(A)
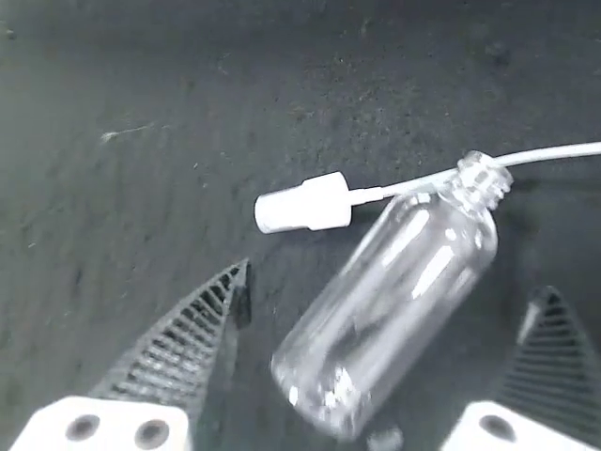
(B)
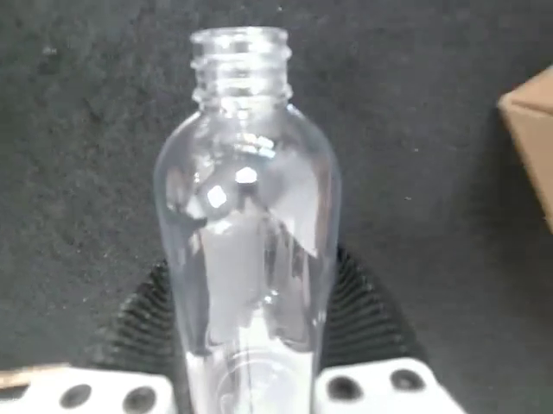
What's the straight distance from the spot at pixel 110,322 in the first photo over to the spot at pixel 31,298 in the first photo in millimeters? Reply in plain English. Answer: 66 mm
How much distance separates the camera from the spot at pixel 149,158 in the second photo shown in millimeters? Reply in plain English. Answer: I'd estimate 137 mm.
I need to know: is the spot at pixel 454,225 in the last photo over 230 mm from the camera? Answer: no
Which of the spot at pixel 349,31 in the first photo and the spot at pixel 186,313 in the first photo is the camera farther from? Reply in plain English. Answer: The farther one is the spot at pixel 349,31 in the first photo.
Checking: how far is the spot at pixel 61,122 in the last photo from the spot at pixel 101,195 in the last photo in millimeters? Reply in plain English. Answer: About 28 mm apart.
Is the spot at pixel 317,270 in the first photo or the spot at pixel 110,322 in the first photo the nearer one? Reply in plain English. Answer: It's the spot at pixel 317,270 in the first photo.
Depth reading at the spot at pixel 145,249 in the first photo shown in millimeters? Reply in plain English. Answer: About 236 mm.
